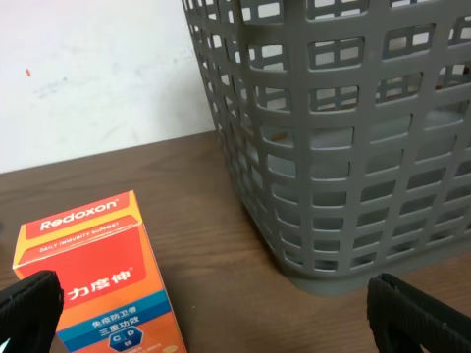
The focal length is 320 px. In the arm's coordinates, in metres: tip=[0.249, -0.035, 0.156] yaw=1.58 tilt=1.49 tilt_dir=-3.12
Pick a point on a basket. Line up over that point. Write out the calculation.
Basket: pixel (364, 89)
Spot straight below the gripper: below the image
Gap right in the image ≈ 0.079 m
Gap up in the image ≈ 0.094 m
Image right, in the arm's axes = (cos(yaw), sin(yaw)) = (cos(1.58), sin(1.58)) = (-0.009, 1.000)
Image up, in the arm's axes = (-sin(yaw), cos(yaw)) = (-1.000, -0.009)
Move = gap right × image right + gap up × image up = 0.079 × (-0.009, 1.000) + 0.094 × (-1.000, -0.009) = (-0.095, 0.078) m
New position = tip + move = (0.249, -0.035) + (-0.095, 0.078) = (0.154, 0.043) m
Length of the move = √((-0.095)² + 0.078²) = 0.123 m
Lined up to begin with (within 0.02 m)? 0.123 ≥ 0.02, so no
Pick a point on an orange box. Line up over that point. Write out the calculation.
Orange box: pixel (87, 243)
Spot straight below the gripper: below the image
Gap right in the image ≈ -0.071 m
Gap up in the image ≈ 0.060 m
Image right, in the arm's axes = (cos(yaw), sin(yaw)) = (cos(1.58), sin(1.58)) = (-0.009, 1.000)
Image up, in the arm's axes = (-sin(yaw), cos(yaw)) = (-1.000, -0.009)
Move = gap right × image right + gap up × image up = -0.071 × (-0.009, 1.000) + 0.060 × (-1.000, -0.009) = (-0.059, -0.072) m
New position = tip + move = (0.249, -0.035) + (-0.059, -0.072) = (0.190, -0.107) m
Length of the move = √((-0.059)² + (-0.072)²) = 0.093 m
Lined up to begin with (within 0.02 m)? 0.093 ≥ 0.02, so no
